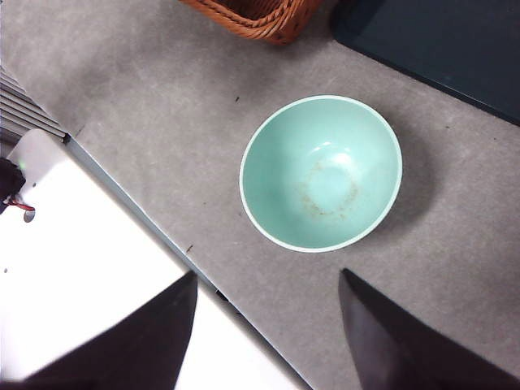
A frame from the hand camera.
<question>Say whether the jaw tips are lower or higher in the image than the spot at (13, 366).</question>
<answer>The jaw tips are higher in the image.</answer>
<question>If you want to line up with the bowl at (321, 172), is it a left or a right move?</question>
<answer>Right, I think.</answer>
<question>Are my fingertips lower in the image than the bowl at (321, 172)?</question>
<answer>Yes.</answer>
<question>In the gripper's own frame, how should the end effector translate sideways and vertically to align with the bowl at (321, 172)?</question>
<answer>You'd move 1.9 in right and 1.1 in down.</answer>
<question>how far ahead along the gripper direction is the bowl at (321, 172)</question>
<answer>8.0 in.</answer>
